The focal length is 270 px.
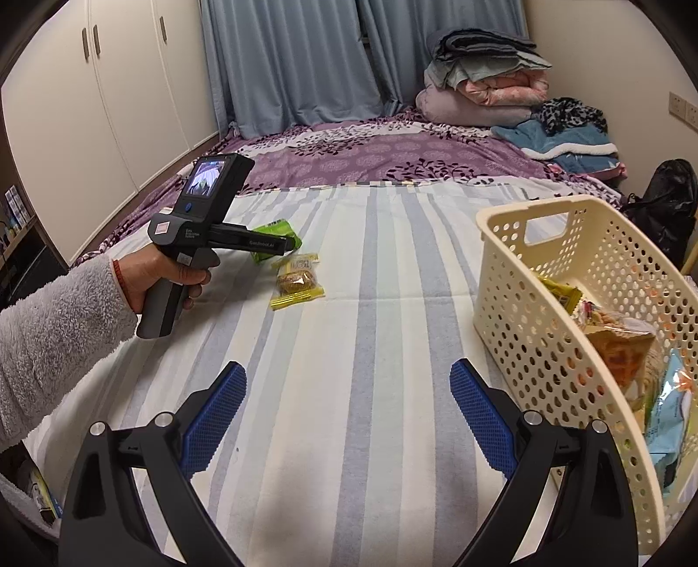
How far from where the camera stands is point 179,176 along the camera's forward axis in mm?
997

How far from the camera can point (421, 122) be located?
109.3 centimetres

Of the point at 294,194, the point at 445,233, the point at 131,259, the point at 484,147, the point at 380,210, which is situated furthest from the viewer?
the point at 484,147

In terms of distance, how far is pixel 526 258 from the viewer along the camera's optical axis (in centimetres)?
20.3

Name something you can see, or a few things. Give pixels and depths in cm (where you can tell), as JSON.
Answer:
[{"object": "bright green snack pack", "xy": [275, 231]}, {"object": "fluffy grey sleeve", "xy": [80, 323]}, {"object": "clear yellow-edged cake wrapper", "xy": [298, 281]}, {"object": "striped bed sheet", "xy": [371, 349], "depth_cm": 22.5}, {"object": "cream perforated plastic basket", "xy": [563, 305]}]

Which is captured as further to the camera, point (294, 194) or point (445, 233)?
point (294, 194)

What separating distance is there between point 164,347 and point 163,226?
0.468 feet

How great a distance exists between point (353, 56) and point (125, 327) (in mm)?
1471

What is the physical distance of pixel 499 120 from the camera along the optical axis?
91.4 cm

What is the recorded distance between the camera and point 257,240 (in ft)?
0.86

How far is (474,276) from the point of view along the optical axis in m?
0.27

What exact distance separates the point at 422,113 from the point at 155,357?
56.50 inches

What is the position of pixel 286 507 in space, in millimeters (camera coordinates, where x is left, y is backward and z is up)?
(42, -132, -149)

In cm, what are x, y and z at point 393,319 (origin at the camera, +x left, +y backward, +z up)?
(-4.2, -24.5, -3.0)

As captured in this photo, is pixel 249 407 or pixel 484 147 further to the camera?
pixel 484 147

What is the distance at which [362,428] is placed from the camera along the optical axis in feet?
0.57

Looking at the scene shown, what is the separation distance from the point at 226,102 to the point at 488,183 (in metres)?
1.45

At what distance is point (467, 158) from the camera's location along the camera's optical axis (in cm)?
75.7
